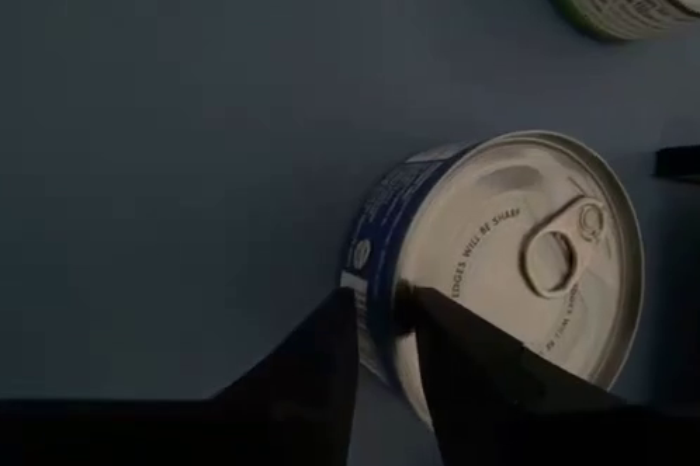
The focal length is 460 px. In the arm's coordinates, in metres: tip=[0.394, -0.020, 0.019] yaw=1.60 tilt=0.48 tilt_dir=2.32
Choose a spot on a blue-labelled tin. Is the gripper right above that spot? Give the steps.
Blue-labelled tin: at (506, 267)
Where the gripper would land: (385, 308)
Error right in the image ≈ 0.032 m
Error up in the image ≈ 0.009 m
Image right, in the arm's axes = (cos(yaw), sin(yaw)) = (cos(1.60), sin(1.60)) = (-0.029, 1.000)
Image up, in the arm's axes = (-sin(yaw), cos(yaw)) = (-1.000, -0.029)
Move = error right * image right + error up * image up = 0.032 * (-0.029, 1.000) + 0.009 * (-1.000, -0.029) = (-0.010, 0.032) m
Target = tip + move = (0.394, -0.020) + (-0.010, 0.032) = (0.384, 0.012) m
Distance to move = sqrt((-0.010)^2 + 0.032^2) = 0.034 m
Lined up (within 0.02 m)? 0.034 >= 0.02, so no
